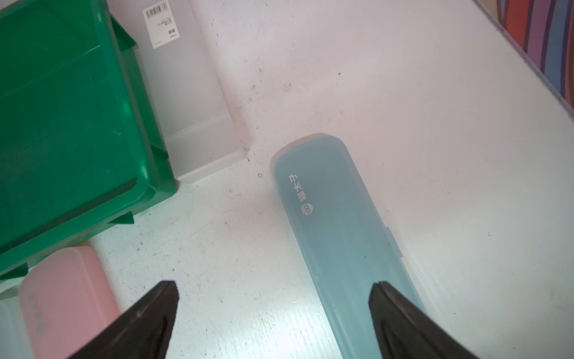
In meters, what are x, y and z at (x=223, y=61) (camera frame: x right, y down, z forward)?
(-0.070, -0.136, 0.249)

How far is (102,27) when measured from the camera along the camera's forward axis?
0.665 ft

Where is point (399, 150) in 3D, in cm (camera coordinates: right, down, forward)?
(12.5, -2.8, 21.0)

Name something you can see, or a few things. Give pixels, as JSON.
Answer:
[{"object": "flat clear packet", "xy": [186, 93]}]

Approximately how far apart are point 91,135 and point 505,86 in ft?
1.54

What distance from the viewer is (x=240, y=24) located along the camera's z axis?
0.848 feet

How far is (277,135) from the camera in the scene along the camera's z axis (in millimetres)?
226

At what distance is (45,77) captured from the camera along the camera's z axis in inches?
10.44

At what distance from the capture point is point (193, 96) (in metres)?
0.21

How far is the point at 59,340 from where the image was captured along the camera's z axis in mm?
190

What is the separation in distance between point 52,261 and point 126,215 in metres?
0.09

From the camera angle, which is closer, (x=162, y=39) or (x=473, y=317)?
(x=473, y=317)

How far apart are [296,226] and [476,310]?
0.17 metres

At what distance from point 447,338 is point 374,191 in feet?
0.49

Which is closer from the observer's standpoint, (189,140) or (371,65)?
(189,140)

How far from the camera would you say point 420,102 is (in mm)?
217

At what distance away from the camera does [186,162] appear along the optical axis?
19.9cm

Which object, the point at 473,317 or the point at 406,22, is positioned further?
the point at 406,22
